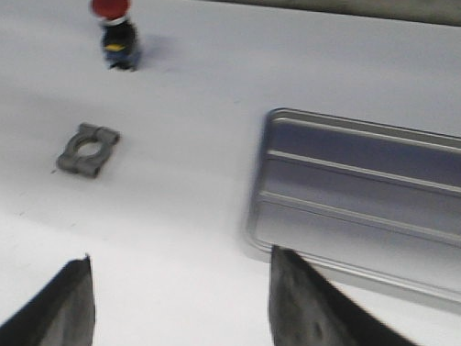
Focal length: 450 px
Question: Advance the TCP 13 centimetres along its approach direction: would it remain short of the shallow silver-grey metal tray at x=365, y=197? Format: JSON
Answer: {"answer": true}

Question: Lateral offset, tool tip to the shallow silver-grey metal tray? I need it in centimetres. No need to be exact. Format: JSON Count right as positive.
Answer: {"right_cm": 15}

